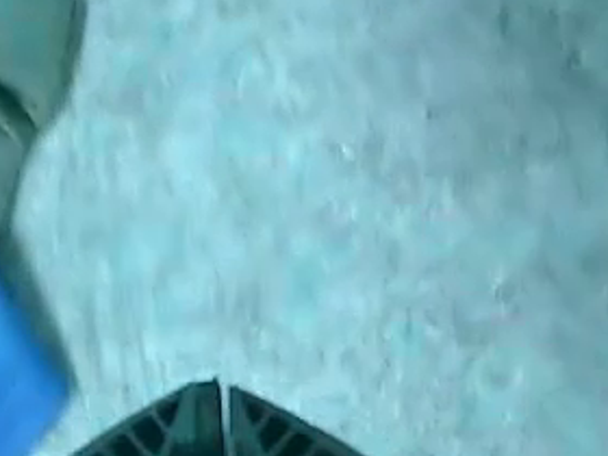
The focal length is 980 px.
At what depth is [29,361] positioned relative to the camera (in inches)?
10.04

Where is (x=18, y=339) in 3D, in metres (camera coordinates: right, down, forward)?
(-0.075, 0.029, 0.254)

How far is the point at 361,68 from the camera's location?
0.259m

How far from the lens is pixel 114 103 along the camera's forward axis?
10.34 inches

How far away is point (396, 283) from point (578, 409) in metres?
0.058

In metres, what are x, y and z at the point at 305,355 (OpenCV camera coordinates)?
(0.000, 0.034, 0.264)

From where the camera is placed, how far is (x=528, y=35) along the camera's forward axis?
0.841 feet

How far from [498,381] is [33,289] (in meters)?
0.128

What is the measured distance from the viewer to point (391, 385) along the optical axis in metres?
0.262

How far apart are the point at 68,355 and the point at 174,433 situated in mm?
157

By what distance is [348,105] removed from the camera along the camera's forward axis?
0.260 meters

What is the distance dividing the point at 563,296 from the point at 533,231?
0.062ft

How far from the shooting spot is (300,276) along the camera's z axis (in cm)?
26.3

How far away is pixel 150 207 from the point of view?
26.4cm

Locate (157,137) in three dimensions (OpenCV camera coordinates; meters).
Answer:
(-0.039, -0.024, 0.263)

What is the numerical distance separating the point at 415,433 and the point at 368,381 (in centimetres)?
1.9

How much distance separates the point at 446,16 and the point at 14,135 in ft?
0.382

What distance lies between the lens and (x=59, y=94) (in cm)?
25.8
